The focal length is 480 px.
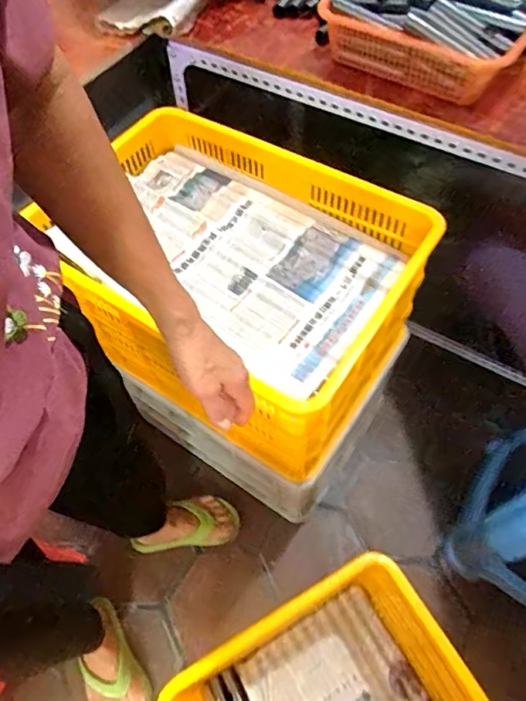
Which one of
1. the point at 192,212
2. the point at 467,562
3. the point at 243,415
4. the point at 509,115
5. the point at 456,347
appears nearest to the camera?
the point at 243,415

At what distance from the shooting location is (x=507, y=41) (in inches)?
28.30

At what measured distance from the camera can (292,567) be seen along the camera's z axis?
113.7 centimetres

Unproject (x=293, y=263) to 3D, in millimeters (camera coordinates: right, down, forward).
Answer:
(51, -148, 824)

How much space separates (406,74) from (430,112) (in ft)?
0.239

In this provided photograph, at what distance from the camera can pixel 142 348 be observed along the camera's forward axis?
83.1 cm

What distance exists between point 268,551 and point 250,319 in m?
0.585

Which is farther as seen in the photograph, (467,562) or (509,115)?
(467,562)

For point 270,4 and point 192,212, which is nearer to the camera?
point 192,212

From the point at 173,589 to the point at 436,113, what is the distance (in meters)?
1.071

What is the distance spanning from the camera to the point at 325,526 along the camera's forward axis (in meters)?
1.119

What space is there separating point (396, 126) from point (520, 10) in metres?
0.236

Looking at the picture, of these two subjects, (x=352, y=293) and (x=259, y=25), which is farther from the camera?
(x=259, y=25)

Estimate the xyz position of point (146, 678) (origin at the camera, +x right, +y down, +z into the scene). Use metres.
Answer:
(-0.229, 0.646, 0.949)

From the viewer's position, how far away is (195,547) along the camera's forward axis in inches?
43.41

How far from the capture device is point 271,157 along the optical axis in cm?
86.4

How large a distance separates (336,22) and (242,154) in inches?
10.47

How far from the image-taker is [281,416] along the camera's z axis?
0.667 metres

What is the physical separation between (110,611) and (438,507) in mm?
749

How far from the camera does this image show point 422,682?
893 mm

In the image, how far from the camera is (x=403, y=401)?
121.6 cm

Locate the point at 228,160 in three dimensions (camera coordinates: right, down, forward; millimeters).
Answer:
(-68, -371, 941)

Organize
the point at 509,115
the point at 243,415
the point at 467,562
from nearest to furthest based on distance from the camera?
the point at 243,415, the point at 509,115, the point at 467,562
